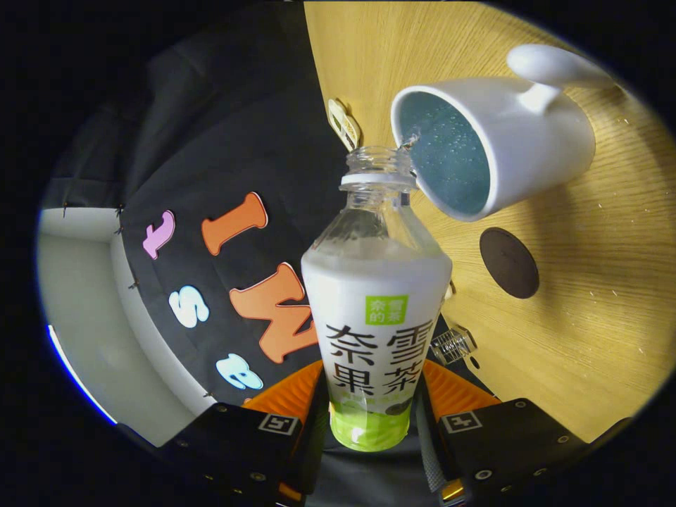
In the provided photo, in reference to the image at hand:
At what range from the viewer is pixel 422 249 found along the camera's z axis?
77 mm

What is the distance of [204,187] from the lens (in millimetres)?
856

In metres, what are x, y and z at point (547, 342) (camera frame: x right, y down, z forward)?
(0.330, 0.164, 0.226)

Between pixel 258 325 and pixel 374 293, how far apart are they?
0.862 m

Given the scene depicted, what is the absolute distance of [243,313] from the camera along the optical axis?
32.21 inches

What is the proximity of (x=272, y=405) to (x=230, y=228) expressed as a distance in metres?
0.864

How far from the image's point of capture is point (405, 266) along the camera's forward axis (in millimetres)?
72

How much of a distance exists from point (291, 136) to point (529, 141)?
925 millimetres

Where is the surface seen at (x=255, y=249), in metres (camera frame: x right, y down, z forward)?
(-0.306, -0.018, 0.813)

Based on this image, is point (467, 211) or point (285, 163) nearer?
point (467, 211)

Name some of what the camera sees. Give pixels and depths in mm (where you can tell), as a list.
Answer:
- small pale tag [344, 123]: 513 mm
- clear plastic bottle [377, 310]
- white handled cup [513, 134]: 66 mm
- wooden table [605, 296]
- dark round coaster [509, 263]: 257 mm

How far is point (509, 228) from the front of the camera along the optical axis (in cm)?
22.7

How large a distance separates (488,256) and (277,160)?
81.1 cm

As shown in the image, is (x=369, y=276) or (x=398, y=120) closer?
(x=369, y=276)

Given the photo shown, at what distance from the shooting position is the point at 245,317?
82.1 centimetres

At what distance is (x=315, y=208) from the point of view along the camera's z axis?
78.7cm

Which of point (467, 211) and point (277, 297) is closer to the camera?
point (467, 211)

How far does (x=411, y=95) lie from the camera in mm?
85
